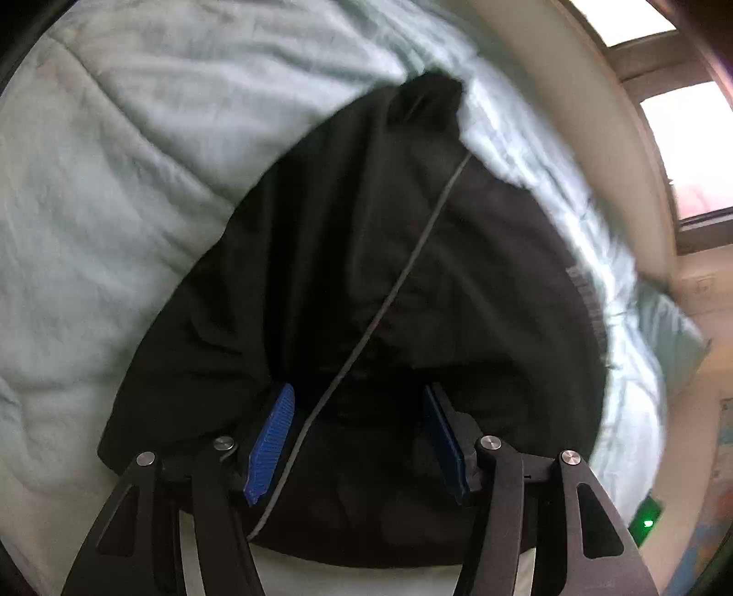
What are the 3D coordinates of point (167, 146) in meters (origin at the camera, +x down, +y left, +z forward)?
(-0.102, 0.120, 0.123)

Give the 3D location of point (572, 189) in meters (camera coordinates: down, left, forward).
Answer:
(-0.234, -0.409, 0.395)

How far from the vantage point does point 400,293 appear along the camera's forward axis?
126mm

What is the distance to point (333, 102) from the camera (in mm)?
182

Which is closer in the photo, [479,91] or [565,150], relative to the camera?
[479,91]

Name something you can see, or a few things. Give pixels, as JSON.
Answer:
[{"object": "bright window", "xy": [683, 147]}, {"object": "small green light", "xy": [647, 523]}, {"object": "pale mint quilt", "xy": [92, 229]}, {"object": "black garment", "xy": [367, 275]}]

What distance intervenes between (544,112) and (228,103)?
1.833 feet

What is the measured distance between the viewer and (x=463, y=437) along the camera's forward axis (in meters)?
0.08

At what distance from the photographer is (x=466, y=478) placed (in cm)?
6.5

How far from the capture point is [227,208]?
0.15 meters

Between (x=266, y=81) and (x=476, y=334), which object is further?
(x=266, y=81)

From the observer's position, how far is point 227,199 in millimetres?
145

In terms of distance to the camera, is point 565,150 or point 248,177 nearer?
point 248,177

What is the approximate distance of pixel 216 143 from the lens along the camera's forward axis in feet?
0.46

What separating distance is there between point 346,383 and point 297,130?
0.560 ft

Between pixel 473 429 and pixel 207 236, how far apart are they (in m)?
0.16

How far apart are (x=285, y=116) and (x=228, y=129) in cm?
4.3

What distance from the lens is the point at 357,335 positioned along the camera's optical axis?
12.0cm
